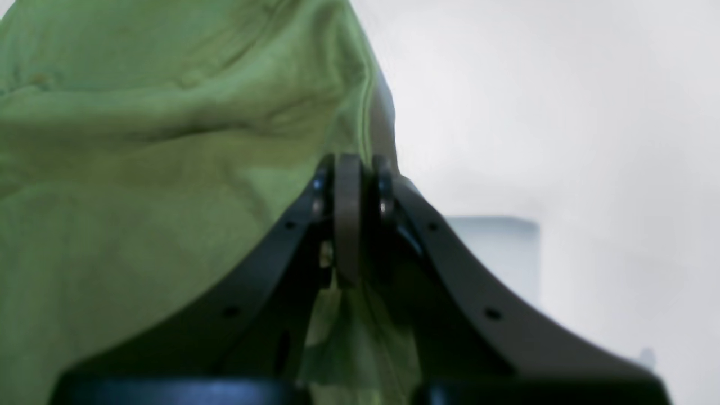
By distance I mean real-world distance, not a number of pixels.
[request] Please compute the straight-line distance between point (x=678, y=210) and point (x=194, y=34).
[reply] 218 millimetres
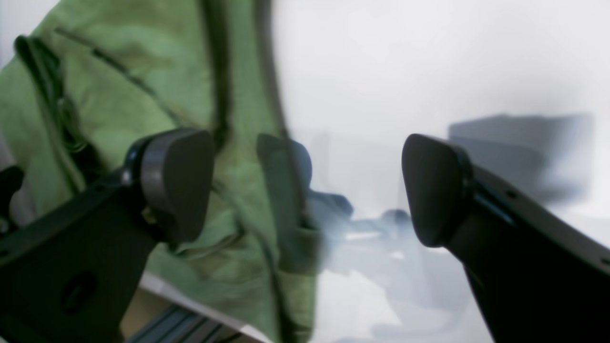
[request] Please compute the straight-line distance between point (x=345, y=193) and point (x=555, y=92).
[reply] 84 millimetres
